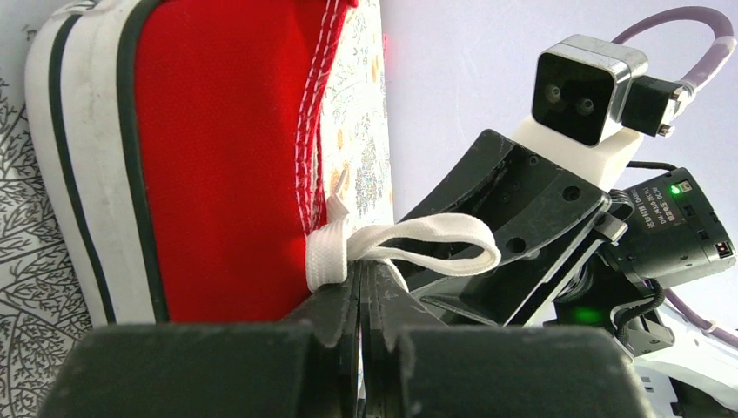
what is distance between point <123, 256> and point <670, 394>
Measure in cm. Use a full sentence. Between point <123, 256> and point <670, 394>, the distance is 51.6 centimetres.
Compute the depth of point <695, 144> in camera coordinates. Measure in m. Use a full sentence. Along the camera's viewing axis, point <695, 144> is 0.601 metres out.
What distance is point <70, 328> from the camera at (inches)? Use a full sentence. Point <70, 328> has a depth from the camera of 3.8 inches.
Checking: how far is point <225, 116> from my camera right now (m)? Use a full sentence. Measured from the camera, point <225, 116> is 0.088 metres away.
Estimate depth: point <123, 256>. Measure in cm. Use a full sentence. In this image, the depth of point <123, 256> is roughly 9.2 centimetres.
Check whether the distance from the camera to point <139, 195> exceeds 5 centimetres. yes
